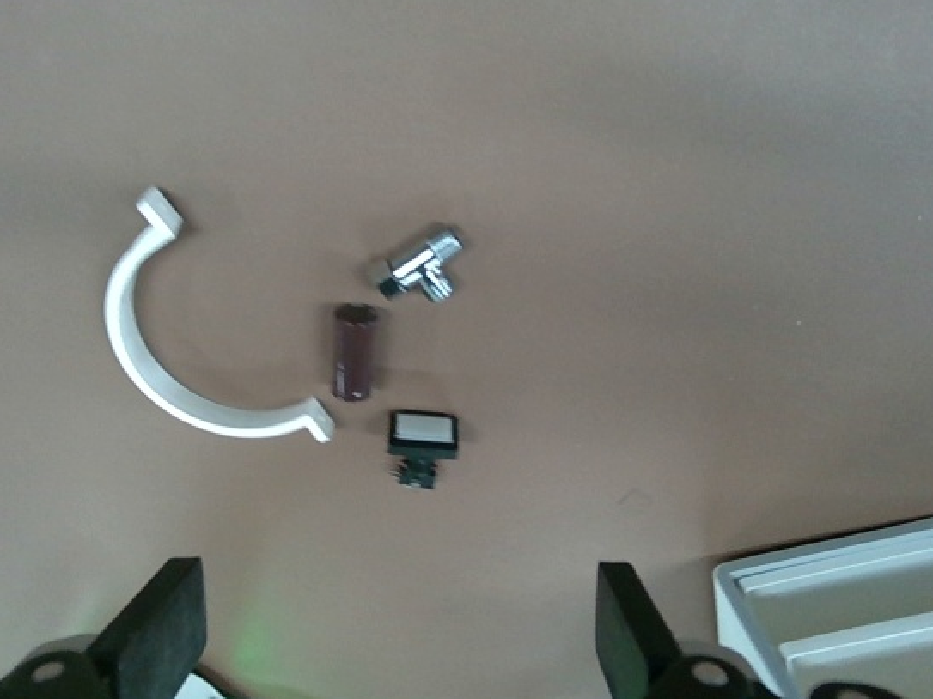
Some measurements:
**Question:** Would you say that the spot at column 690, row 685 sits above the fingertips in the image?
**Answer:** no

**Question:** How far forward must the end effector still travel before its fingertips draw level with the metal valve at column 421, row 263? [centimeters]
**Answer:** around 26.0 centimeters

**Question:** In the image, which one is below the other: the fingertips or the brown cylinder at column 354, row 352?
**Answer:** the fingertips

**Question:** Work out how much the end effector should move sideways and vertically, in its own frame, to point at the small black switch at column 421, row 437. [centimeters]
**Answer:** 0.4 centimeters left, 2.9 centimeters down

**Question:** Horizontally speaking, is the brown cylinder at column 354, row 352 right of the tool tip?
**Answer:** no

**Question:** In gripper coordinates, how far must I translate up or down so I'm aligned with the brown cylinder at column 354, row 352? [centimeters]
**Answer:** 3.3 centimeters up

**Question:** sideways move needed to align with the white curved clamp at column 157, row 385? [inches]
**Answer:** 7.3 inches left

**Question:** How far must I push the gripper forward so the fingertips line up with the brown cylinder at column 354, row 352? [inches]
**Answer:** around 11.0 inches

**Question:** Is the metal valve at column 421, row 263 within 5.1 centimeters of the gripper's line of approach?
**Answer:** no

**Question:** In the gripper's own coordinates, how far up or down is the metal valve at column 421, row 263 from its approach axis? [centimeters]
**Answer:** 9.1 centimeters up

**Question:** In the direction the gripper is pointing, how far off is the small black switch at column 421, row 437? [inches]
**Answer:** around 11.9 inches

